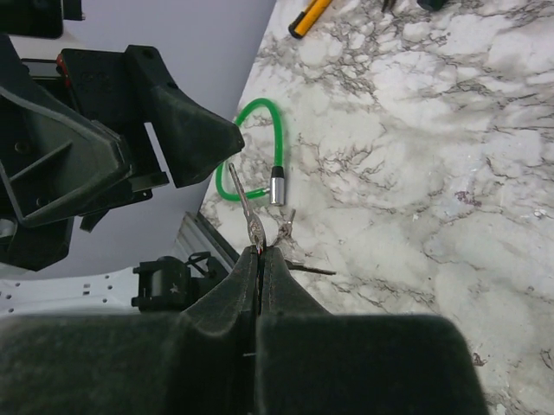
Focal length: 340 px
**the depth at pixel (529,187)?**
Close to 0.259 meters.

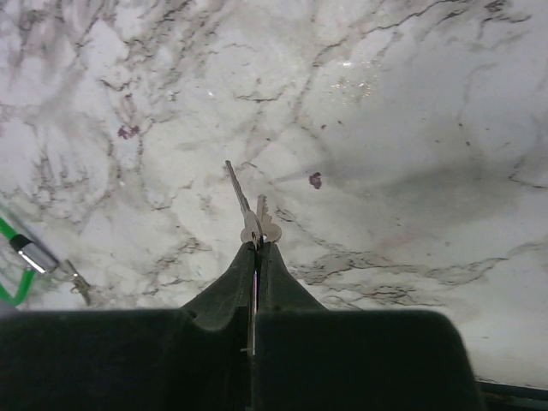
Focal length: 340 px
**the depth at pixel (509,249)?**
Close to 0.152 meters.

